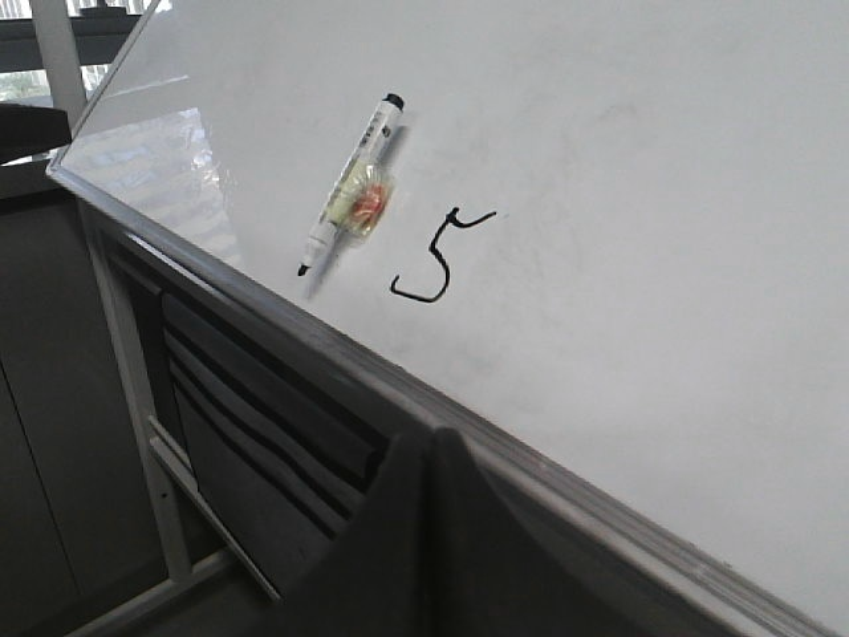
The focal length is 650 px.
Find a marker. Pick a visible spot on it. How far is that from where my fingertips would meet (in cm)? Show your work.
Where the fingertips would meet: at (433, 480), depth: about 11.7 cm
Marker: at (378, 133), depth: about 41.5 cm
Forward = object depth - fingertip depth = 41.5 - 11.7 = 29.8 cm
Right of the fingertips: about -3.3 cm
Down from the fingertips: about -14.1 cm
Total distance = sqrt(forward^2 + right^2 + down^2) = sqrt(29.8^2 + (-3.3)^2 + (-14.1)^2) = 33.1 cm
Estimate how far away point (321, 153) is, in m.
0.48
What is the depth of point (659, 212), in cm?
30.4
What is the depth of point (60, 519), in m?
1.06
